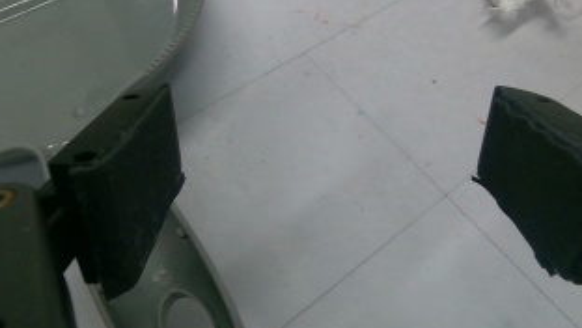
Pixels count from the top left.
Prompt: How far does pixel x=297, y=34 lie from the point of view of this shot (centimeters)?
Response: 20.0 centimetres

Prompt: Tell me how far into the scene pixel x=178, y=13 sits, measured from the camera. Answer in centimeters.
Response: 20.4 centimetres

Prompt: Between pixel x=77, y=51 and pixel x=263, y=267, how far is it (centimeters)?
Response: 13.9 centimetres

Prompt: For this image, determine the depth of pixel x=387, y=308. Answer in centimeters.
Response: 14.0 centimetres

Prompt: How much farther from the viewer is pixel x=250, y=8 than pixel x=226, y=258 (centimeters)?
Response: 6.0 centimetres

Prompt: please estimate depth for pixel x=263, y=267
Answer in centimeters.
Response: 14.8 centimetres

